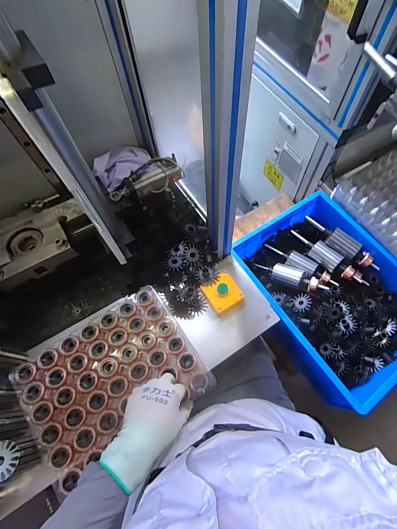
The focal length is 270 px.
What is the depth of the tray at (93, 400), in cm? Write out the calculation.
Edges: (34, 437), (186, 337)
True size ≈ 35.2 cm
Apparent size = √((186 − 34)² + (437 − 337)²) = 182 px
Depth = focal length × true size / apparent size = 270 × 35.2 / 182 = 52.2 cm
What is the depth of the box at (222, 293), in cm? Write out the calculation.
Edges: (220, 272), (241, 301)
True size ≈ 8.1 cm
Apparent size = √((241 − 220)² + (301 − 272)²) = 36 px
Depth = focal length × true size / apparent size = 270 × 8.1 / 36 = 60.8 cm
